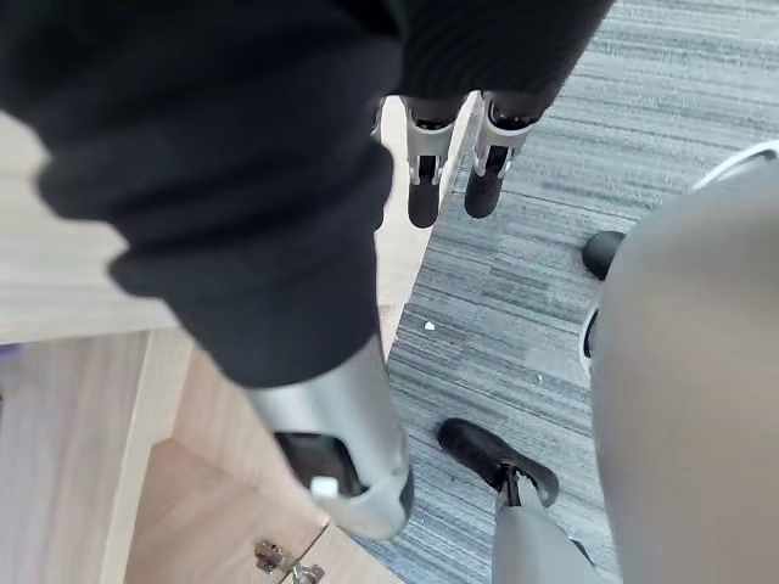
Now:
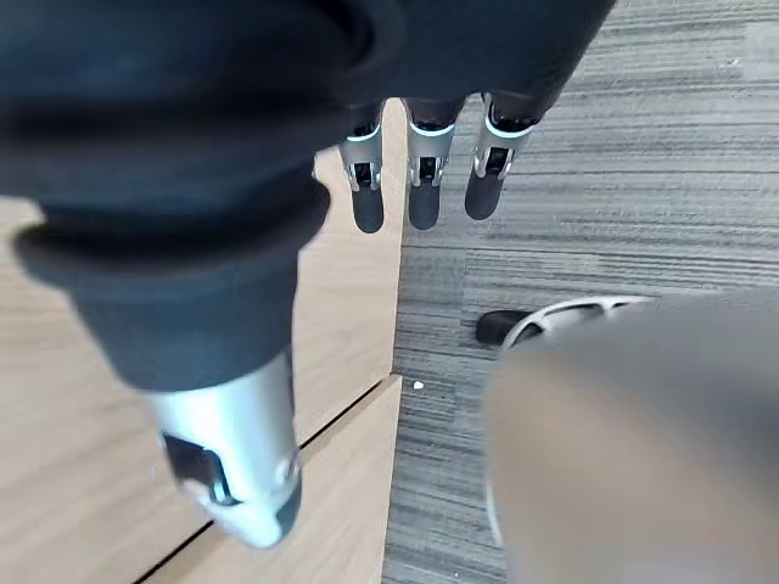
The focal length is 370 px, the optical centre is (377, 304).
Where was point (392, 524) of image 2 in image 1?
hidden
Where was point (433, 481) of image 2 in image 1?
[422, 424]
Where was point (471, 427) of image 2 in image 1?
[473, 378]
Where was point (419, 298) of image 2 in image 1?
[452, 237]
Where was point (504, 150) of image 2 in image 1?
on the gripper
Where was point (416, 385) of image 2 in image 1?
[428, 325]
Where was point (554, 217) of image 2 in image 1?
[617, 177]
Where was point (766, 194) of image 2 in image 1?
out of view
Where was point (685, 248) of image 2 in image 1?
hidden
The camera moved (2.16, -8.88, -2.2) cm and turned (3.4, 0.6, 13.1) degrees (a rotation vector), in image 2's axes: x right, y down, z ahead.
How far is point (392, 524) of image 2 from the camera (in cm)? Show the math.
Same point in image 1: hidden, so can't triangulate
Estimated depth ≈ 68.4 cm
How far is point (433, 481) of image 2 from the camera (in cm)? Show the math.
Same point in image 1: (422, 424)
Lens distortion: small
Corrected for the turn = (422, 424) rotated by (-3.4, -0.6, -13.1) degrees = (448, 435)
Shift in y = 435 − 481 = -46 px
Pixels from centre = 435 − 304 = 131 px
Depth = (focal length × move down − pixels from centre × move ahead) ÷ shift = (370 × (-8.88) − 131 × (-2.2)) ÷ (-46) = (-3285.6 − (-288.2)) ÷ (-46) = -2997.4 ÷ (-46) = 65.2 cm
